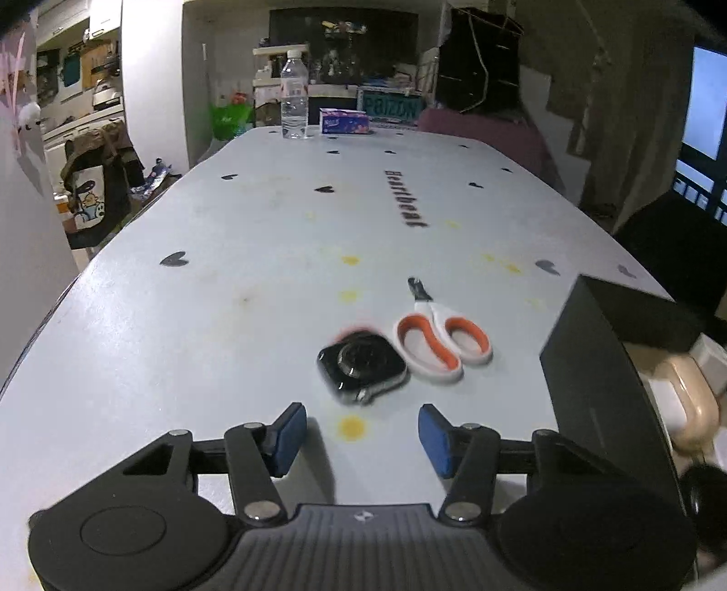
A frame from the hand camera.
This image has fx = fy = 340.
The camera's distance to the scissors @ (439,337) comes out to 21 centimetres.
Of point (588,355) and point (517,553), the one nearer the lens is point (517,553).
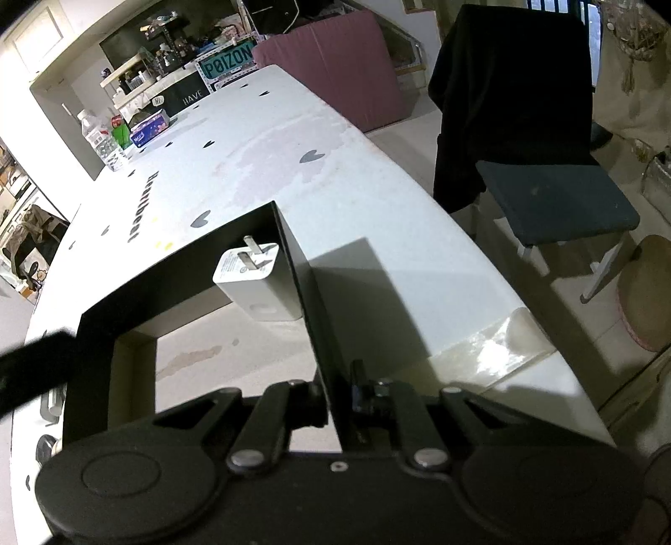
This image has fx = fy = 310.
The camera's distance to the charger @ (258,278) comes out to 16 centimetres.
Of point (99,188) and point (402,197), the one nearer the lens is point (402,197).
